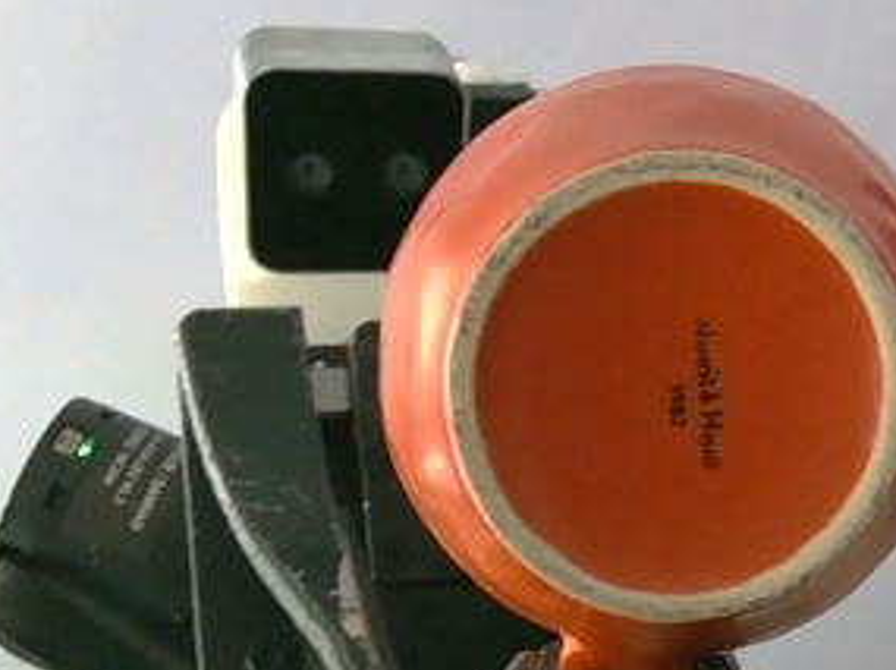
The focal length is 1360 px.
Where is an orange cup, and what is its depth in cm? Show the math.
Position in the image: (671, 331)
Edge pixels: (483, 587), (851, 136)
Span in pixels = sqrt((851 - 483)^2 + (587 - 136)^2) = 582 px
Physical span ≈ 4.9 cm
Depth = focal length * physical span / span in pixels = 1360 * 4.9 / 582 = 11.5 cm
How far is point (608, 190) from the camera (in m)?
0.105
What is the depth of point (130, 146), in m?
0.704
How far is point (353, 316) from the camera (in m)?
0.268
